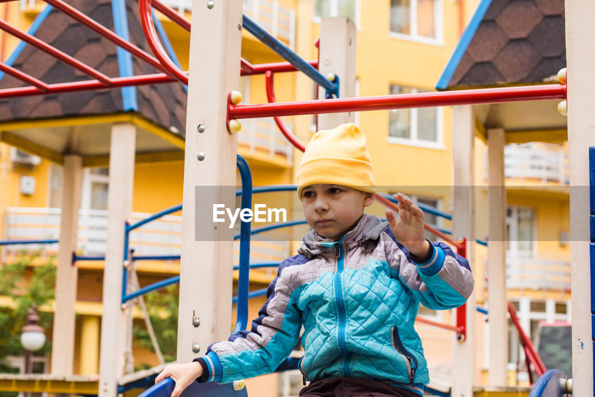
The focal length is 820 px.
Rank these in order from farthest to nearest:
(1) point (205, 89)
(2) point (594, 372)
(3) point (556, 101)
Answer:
(3) point (556, 101)
(1) point (205, 89)
(2) point (594, 372)

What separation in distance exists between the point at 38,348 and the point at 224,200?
972cm

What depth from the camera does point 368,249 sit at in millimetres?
2542

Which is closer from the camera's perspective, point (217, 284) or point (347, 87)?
point (217, 284)

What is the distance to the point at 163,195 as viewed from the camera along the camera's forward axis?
1837cm

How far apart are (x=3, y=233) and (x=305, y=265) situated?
16.1 metres

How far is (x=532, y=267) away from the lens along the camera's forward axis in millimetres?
20979

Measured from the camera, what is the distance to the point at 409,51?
20442mm

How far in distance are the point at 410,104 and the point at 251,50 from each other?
1611 cm

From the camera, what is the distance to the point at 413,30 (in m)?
20.9

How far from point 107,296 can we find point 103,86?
2.06 m

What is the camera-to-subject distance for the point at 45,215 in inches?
696

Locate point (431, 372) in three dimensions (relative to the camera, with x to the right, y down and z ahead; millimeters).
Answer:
(2973, 3851, 18197)

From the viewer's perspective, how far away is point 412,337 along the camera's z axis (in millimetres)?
2452

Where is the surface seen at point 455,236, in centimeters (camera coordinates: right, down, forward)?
(111, 26, 578)

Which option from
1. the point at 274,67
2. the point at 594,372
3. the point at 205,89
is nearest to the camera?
the point at 594,372

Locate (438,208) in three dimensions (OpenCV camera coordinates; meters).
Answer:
(3.54, 0.25, 20.58)

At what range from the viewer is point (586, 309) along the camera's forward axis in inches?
91.1

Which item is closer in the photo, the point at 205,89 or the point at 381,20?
the point at 205,89

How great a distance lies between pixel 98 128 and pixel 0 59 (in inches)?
493

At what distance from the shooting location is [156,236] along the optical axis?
1751cm

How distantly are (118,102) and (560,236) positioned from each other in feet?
57.8
